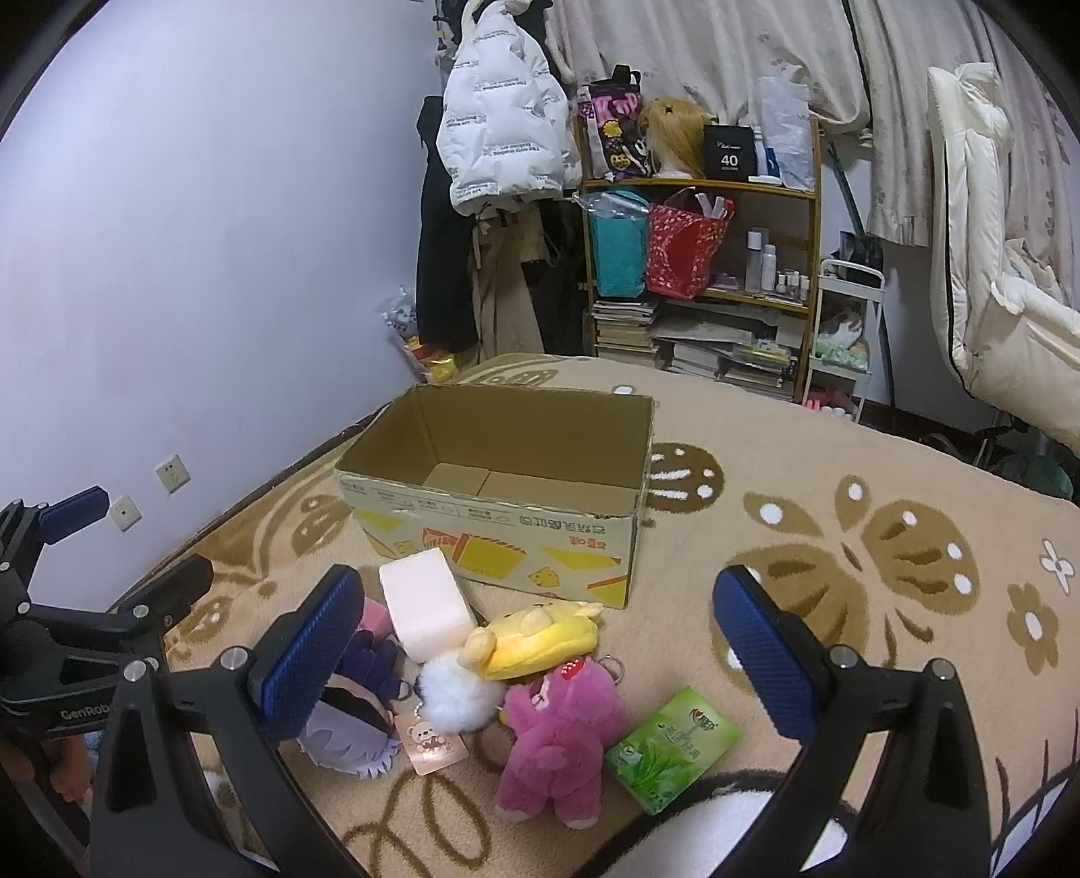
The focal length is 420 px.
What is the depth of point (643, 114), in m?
0.915
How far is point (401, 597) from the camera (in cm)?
26.0
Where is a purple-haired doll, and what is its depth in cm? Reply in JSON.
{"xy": [352, 730], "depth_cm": 20.4}
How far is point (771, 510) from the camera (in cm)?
37.3
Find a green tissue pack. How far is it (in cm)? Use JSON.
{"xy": [672, 747], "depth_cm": 19.5}
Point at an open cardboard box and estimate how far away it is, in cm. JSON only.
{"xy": [500, 514], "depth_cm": 27.8}
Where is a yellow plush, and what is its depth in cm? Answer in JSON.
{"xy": [534, 639], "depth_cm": 22.8}
